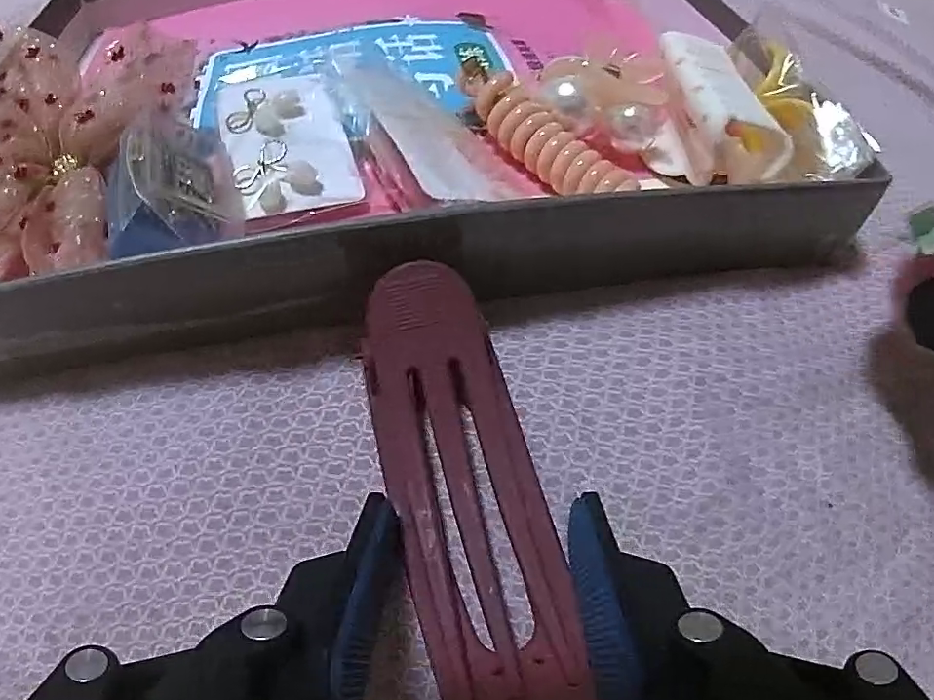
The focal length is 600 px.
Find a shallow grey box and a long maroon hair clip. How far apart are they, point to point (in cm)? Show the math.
Shallow grey box: at (285, 281), depth ≈ 12.9 cm
Long maroon hair clip: at (461, 470), depth ≈ 12.0 cm
Offset across the image ≈ 5.6 cm
Depth offset = 12.9 - 12.0 = 0.9 cm
Straight-line distance = √(offset across the image² + depth offset²) = √(5.6² + 0.9²) = 5.7 cm
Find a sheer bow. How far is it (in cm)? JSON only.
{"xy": [27, 158], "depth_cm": 13.7}
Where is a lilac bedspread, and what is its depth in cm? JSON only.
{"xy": [91, 528], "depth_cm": 11.3}
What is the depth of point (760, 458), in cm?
13.9
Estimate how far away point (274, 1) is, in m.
0.25
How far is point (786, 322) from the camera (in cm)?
16.3
